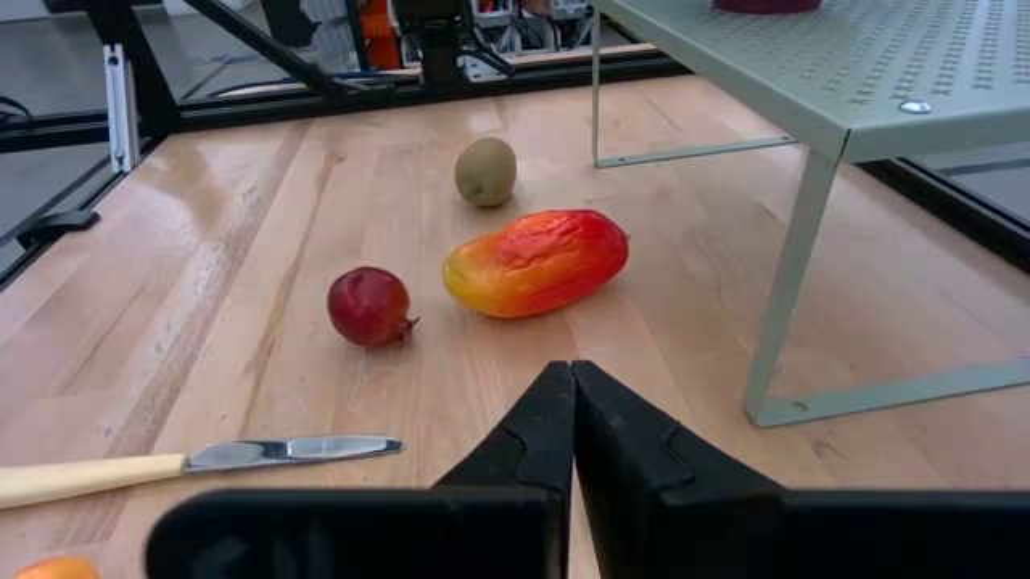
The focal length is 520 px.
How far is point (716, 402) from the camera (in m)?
0.276
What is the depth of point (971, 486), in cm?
22.8
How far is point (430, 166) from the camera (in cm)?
54.0
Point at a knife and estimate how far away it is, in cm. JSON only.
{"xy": [177, 467], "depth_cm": 25.7}
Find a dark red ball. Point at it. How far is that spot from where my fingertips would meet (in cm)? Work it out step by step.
Where the fingertips would meet: at (569, 379), depth ≈ 10.9 cm
Dark red ball: at (370, 306), depth ≈ 30.4 cm
Forward = object depth - fingertip depth = 30.4 - 10.9 = 19.5 cm
Right of the fingertips ≈ -9.7 cm
Down from the fingertips ≈ -0.9 cm
Total distance = √(forward² + right² + down²) = √(19.5² + (-9.7)² + (-0.9)²) = 21.8 cm
